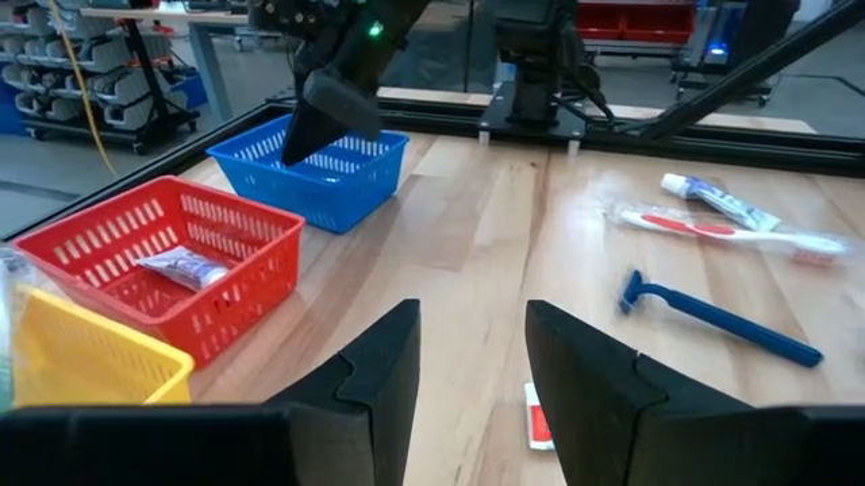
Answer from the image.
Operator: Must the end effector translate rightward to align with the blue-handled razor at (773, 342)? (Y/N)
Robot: Y
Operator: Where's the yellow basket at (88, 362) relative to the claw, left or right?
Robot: Easy: left.
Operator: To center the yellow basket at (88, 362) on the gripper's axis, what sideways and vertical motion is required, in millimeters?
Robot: To center the yellow basket at (88, 362) on the tool axis, the gripper moves 202 millimeters left and 86 millimeters down.
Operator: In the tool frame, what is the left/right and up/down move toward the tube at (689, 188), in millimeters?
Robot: Aligning the claw with the tube at (689, 188) in the gripper frame takes 233 millimeters right and 34 millimeters down.
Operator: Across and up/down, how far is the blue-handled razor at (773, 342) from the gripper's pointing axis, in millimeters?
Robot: Move the gripper 196 millimeters right and 90 millimeters down.
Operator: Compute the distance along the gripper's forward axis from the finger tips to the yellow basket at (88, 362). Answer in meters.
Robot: 0.105 meters in the pointing direction.
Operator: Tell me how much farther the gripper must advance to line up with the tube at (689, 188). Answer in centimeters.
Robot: 31.8 centimeters.
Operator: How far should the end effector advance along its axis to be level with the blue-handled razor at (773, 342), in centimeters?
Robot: 13.3 centimeters.
